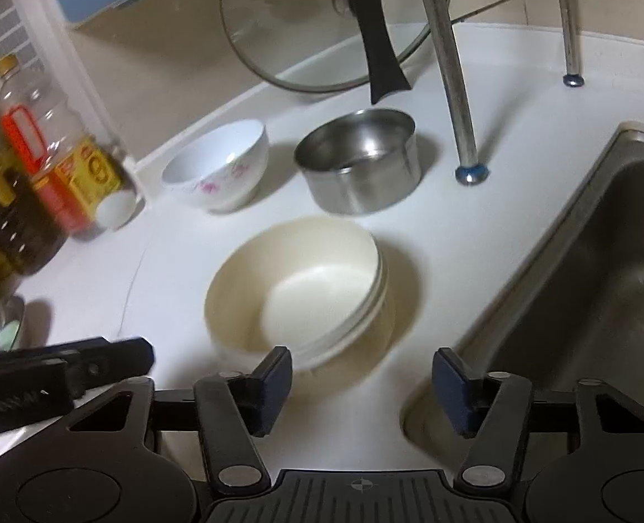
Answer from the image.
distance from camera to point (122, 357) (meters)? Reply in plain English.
In camera coordinates, point (122, 357) has a depth of 0.206 m.

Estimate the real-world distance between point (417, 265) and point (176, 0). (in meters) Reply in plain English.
The Euclidean distance from point (417, 265) to point (176, 0) measures 0.461 m.

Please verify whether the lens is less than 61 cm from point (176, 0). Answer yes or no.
yes

